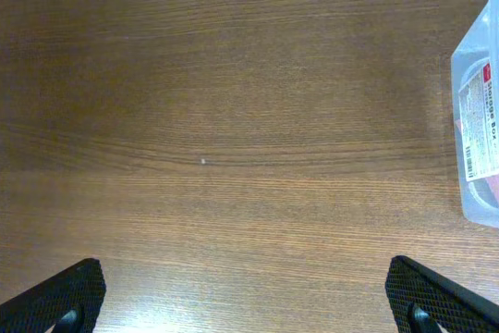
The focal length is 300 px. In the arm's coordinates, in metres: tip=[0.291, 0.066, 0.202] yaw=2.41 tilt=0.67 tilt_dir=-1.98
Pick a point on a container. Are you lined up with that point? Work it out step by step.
Container: at (498, 54)
Where the gripper would land, going straight down: (297, 237)
Gap right in the picture ≈ 0.140 m
Gap up in the picture ≈ 0.123 m
Picture right, in the arm's axes = (cos(yaw), sin(yaw)) = (cos(2.41), sin(2.41)) = (-0.744, 0.668)
Picture up, in the arm's axes = (-sin(yaw), cos(yaw)) = (-0.668, -0.744)
Move = gap right * picture right + gap up * picture up = 0.140 * (-0.744, 0.668) + 0.123 * (-0.668, -0.744) = (-0.186, 0.002) m
New position = tip + move = (0.291, 0.066) + (-0.186, 0.002) = (0.105, 0.068) m
Length of the move = sqrt((-0.186)^2 + 0.002^2) = 0.186 m
Lined up (within 0.02 m)? 0.186 >= 0.02, so no
